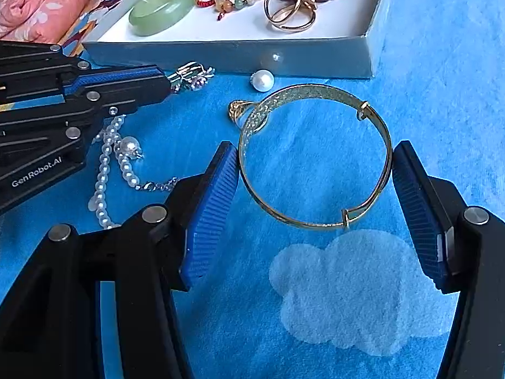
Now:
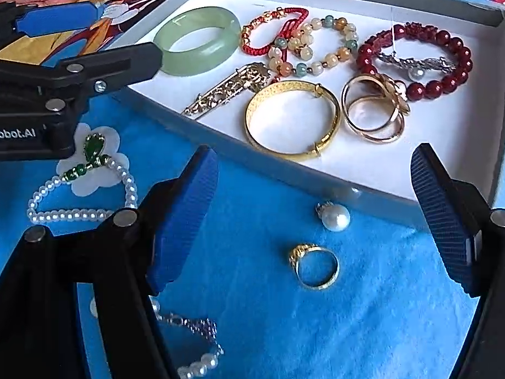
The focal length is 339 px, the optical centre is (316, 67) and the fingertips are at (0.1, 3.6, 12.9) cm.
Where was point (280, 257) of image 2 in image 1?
[226, 118]
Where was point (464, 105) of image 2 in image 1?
out of view
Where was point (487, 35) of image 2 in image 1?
out of view
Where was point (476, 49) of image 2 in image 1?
out of view
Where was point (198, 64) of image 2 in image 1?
[163, 19]
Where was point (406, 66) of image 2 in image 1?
out of view
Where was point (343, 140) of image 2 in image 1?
[269, 35]
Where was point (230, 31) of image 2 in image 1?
out of view
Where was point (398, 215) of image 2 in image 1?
[313, 70]
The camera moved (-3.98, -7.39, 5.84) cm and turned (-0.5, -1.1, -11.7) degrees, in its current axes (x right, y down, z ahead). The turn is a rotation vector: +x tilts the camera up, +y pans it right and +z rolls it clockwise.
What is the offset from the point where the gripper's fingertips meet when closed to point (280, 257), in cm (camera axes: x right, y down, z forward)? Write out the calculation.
Same point in image 1: (226, 118)
Lens distortion: too large to triangulate
Depth: about 14.6 cm
Right of the camera: about -1.7 cm
Down from the camera: about 9.2 cm
From the fingertips = (right, down, depth) - fingertips = (-1.7, 9.2, 14.6) - (0.1, 3.6, 12.9) = (-1.8, 5.6, 1.7) cm
Would closing now pinch that exact spot? no
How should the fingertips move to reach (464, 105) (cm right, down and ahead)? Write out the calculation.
Same point in image 1: out of view, so can't triangulate
Depth: about 20.0 cm
Right of the camera: about 9.5 cm
Down from the camera: about 2.4 cm
From the fingertips = (right, down, depth) - fingertips = (9.5, 2.4, 20.0) - (0.1, 3.6, 12.9) = (9.4, -1.2, 7.1) cm
Would closing now pinch that exact spot? no
